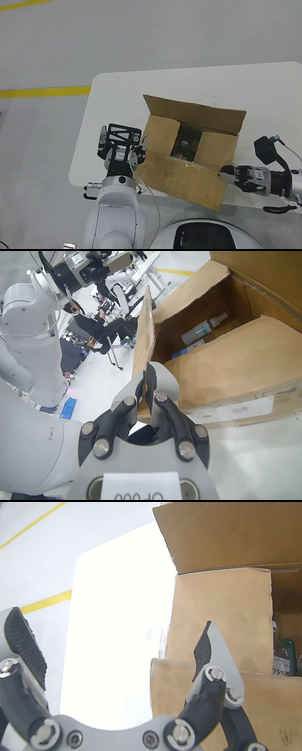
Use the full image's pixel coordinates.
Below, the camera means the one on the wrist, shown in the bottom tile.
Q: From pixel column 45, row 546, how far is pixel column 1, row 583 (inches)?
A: 36.7 inches
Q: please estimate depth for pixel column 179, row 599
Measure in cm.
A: 28.5 centimetres
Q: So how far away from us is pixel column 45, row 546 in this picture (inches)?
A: 74.6 inches
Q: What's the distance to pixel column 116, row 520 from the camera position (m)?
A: 1.533 metres
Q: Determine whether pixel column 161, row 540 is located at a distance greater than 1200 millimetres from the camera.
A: no
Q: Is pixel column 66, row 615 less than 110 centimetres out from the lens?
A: no
